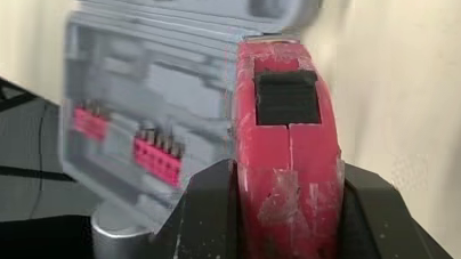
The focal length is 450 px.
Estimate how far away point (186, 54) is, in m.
0.237
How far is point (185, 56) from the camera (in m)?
0.238
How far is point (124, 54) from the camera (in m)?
0.288
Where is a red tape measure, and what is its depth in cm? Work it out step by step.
Position in the image: (286, 194)
Opposite edges: (238, 186), (342, 184)
Size in the image = sqrt((342 - 238)^2 + (186 - 184)^2) = 104 px
Physical size: about 1.7 cm
Depth = focal length * physical size / size in the image = 450 * 1.7 / 104 = 7.4 cm
